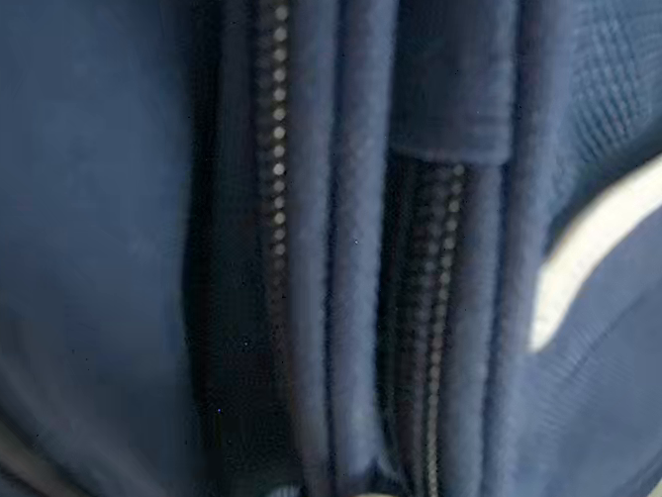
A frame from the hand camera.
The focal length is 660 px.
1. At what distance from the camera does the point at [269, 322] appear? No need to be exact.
8 cm
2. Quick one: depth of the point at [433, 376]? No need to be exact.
8 cm
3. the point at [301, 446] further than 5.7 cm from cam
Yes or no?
yes
